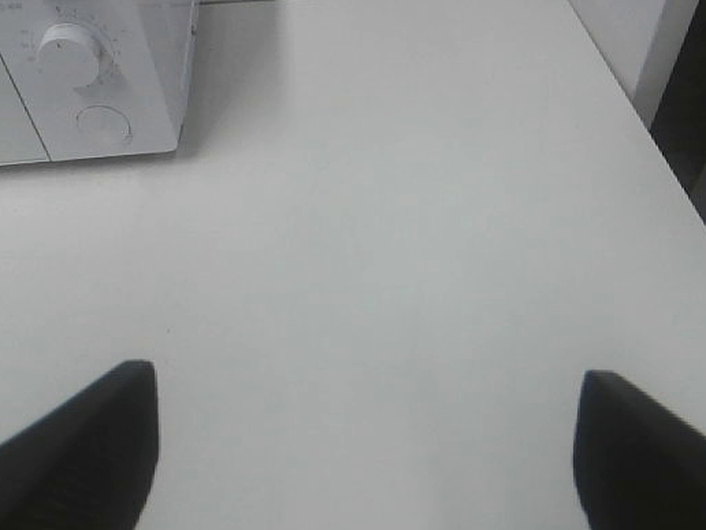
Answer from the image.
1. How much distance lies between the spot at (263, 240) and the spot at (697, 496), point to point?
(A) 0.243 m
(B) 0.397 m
B
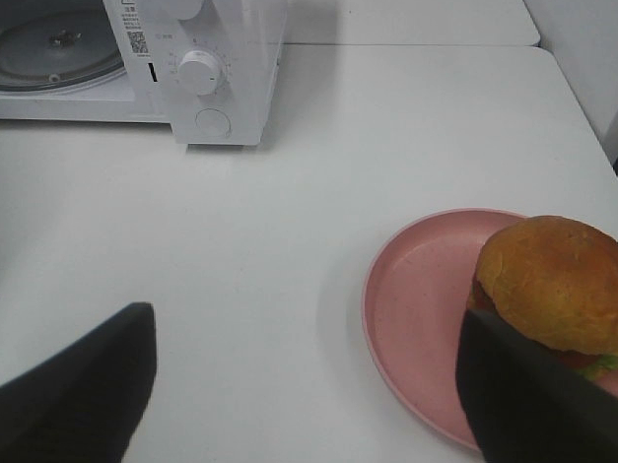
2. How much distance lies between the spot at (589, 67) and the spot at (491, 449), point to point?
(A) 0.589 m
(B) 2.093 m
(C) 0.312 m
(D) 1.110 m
A
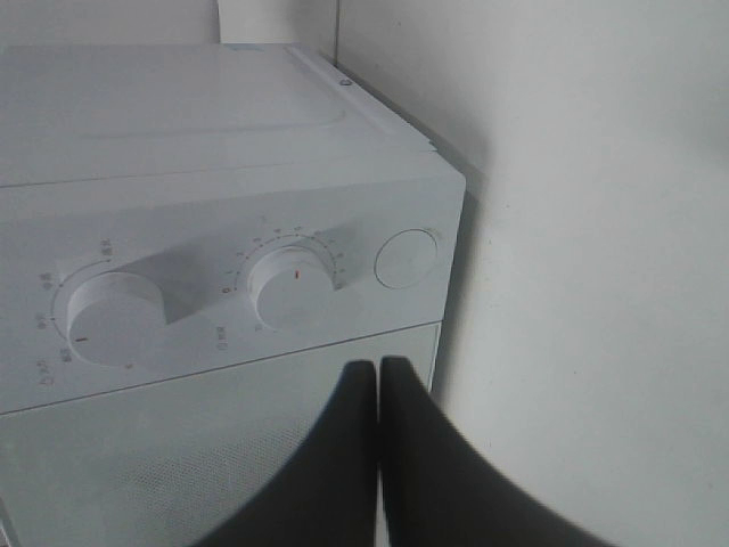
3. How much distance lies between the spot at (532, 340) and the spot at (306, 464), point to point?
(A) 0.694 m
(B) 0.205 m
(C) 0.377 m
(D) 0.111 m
B
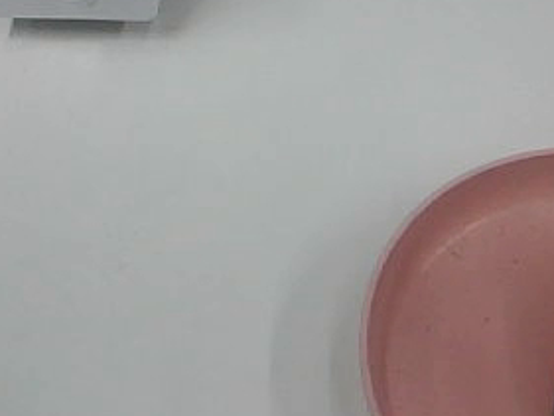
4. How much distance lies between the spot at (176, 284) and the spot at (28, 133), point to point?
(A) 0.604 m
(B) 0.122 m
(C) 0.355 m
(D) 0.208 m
B
